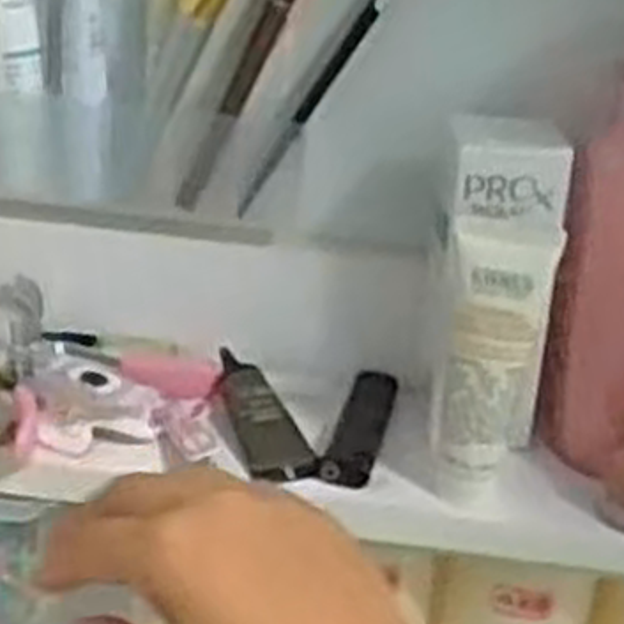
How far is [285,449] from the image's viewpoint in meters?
0.545

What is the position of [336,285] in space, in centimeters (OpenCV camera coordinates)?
(1.0, -1.1, 59.2)

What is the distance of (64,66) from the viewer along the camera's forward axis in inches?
21.88

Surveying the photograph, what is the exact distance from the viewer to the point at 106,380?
54.4cm

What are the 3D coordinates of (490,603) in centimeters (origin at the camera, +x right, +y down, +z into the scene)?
(7.4, 12.1, 58.4)

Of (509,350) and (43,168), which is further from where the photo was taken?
(43,168)

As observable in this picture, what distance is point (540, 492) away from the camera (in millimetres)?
532

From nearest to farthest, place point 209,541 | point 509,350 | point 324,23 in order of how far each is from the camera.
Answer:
point 209,541
point 509,350
point 324,23

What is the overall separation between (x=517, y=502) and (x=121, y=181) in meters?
0.201

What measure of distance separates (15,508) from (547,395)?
21.0cm

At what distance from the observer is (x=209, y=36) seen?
54.8 centimetres

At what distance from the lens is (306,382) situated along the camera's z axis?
1.934 ft

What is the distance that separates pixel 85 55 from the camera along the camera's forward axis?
0.548 meters

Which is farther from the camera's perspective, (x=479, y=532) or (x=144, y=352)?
(x=144, y=352)

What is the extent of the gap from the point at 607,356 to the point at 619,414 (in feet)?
0.075

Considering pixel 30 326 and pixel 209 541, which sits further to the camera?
pixel 30 326

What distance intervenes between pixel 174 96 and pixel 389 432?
16.4 cm

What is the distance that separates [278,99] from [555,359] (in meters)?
0.148

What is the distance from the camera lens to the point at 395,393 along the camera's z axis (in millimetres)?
596

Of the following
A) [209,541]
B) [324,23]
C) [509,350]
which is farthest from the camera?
[324,23]

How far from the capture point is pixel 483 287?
497 millimetres

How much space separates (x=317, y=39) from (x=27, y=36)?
0.112 metres

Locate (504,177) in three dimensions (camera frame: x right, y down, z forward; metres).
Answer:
(0.069, -0.048, 0.522)
